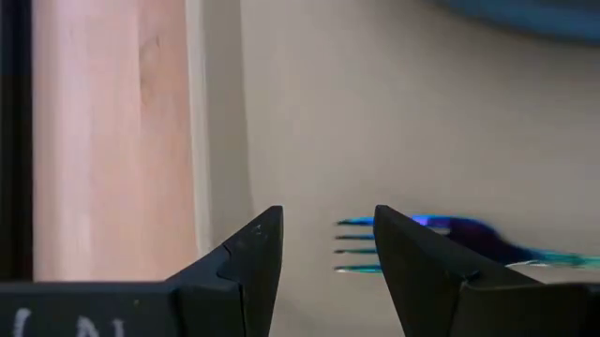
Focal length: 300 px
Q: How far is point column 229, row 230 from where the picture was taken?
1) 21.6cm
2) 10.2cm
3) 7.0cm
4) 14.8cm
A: 4)
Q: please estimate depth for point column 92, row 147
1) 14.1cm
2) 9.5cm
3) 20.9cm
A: 3)
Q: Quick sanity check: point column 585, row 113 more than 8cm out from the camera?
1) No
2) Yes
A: 2)
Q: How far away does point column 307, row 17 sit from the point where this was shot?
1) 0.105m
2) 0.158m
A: 2)
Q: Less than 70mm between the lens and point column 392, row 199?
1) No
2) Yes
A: 1)
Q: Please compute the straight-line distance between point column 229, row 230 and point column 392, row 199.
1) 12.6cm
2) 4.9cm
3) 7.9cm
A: 3)
